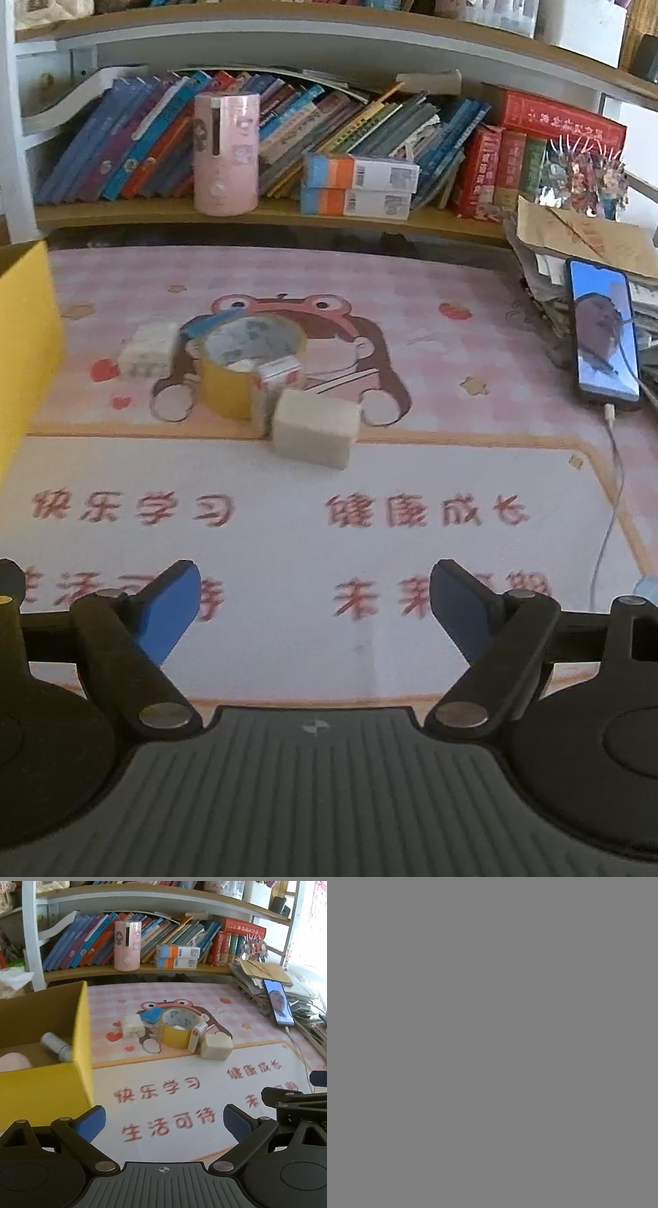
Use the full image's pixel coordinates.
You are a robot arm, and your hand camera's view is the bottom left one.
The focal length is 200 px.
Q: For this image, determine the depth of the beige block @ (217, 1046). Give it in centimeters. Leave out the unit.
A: 34.6
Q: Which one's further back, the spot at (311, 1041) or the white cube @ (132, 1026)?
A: spot at (311, 1041)
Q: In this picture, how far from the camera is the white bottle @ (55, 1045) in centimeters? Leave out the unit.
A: 32.1
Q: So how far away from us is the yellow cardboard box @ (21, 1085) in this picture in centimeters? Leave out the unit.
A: 16.9
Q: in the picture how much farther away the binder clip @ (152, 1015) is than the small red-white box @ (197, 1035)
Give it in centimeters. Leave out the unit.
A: 10.5
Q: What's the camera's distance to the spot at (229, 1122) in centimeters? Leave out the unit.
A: 12.0
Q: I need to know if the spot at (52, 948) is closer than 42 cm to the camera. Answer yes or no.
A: No.
